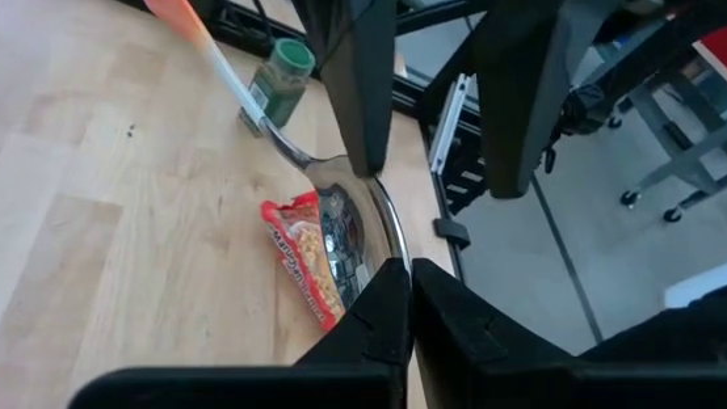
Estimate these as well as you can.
Measured from the camera, the closer of the spot at pixel (213, 125) and the spot at pixel (192, 350) is the spot at pixel (192, 350).
The camera is separated from the spot at pixel (618, 63) by 63.0 centimeters.
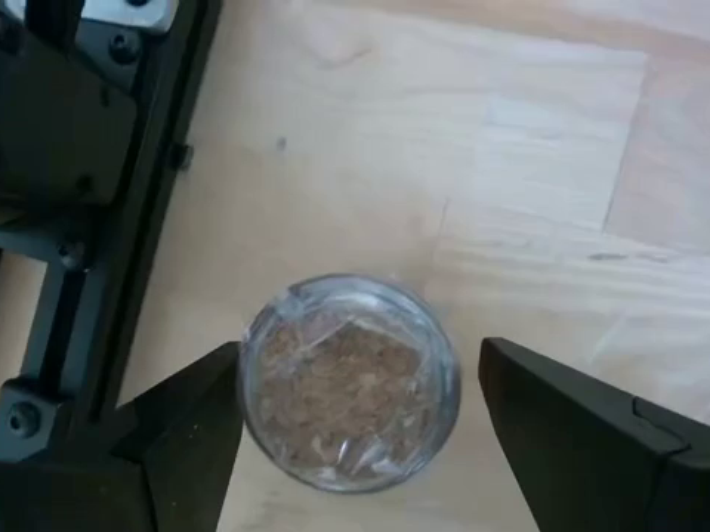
Measured from the camera, the closer of the spot at pixel (499, 346) and the spot at pixel (448, 447) is the spot at pixel (499, 346).
The camera is separated from the spot at pixel (601, 157) by 12.7 centimeters.
